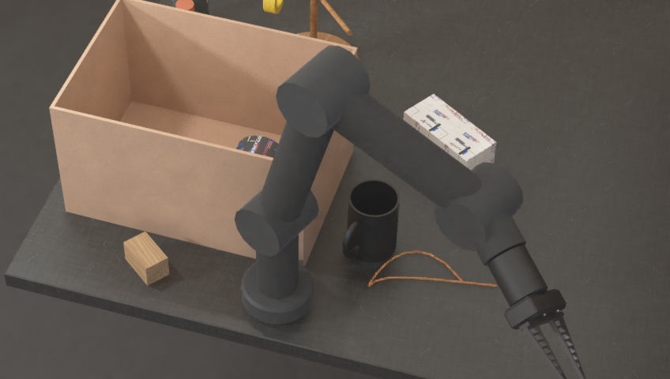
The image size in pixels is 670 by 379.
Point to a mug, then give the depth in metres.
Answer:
[371, 221], 2.246 metres

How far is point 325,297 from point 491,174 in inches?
15.77

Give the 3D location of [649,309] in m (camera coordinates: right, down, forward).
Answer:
(0.458, 0.175, 2.263)

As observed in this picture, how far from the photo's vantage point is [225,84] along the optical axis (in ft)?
8.013

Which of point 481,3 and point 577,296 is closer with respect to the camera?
point 577,296

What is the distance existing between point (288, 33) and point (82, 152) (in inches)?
13.96

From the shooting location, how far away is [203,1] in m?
2.597

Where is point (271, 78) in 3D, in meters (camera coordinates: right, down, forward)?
(-0.098, -0.171, 2.402)

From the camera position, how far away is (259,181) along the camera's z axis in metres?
2.188

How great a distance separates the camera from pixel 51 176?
11.411 ft

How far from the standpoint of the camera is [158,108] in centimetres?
252.3

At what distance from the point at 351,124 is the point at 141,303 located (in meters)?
0.531

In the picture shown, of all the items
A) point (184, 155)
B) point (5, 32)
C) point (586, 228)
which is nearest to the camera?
point (184, 155)

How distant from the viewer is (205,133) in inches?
97.87

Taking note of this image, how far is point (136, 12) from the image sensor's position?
7.832 feet

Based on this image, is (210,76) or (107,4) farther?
(107,4)

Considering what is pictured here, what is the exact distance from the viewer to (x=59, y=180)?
241.4 cm

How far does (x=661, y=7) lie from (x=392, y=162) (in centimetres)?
99.1
